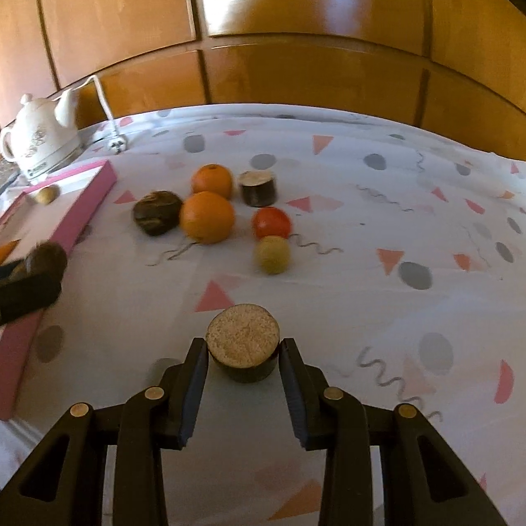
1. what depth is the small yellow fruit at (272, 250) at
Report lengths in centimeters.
16.0 centimeters.
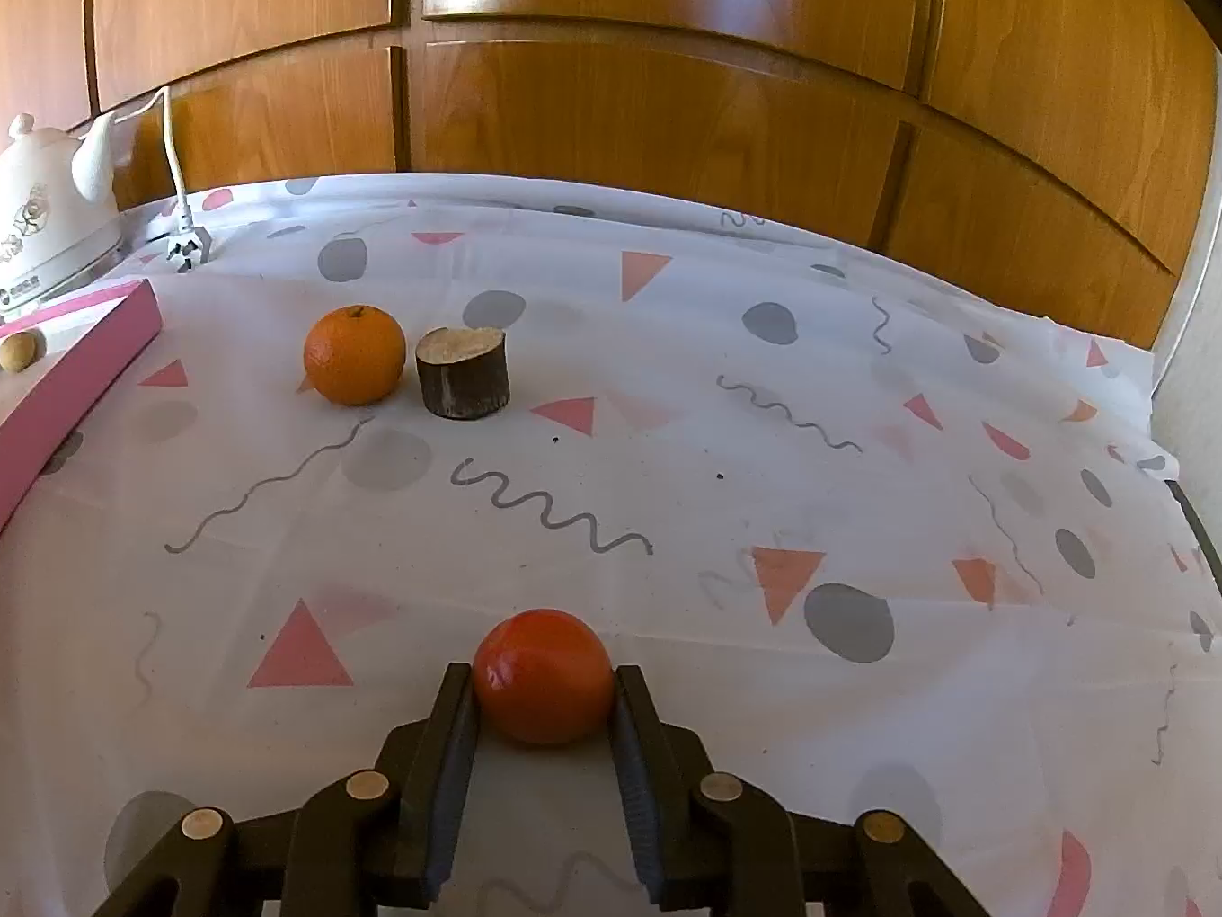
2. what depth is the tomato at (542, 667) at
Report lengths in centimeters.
10.5 centimeters.
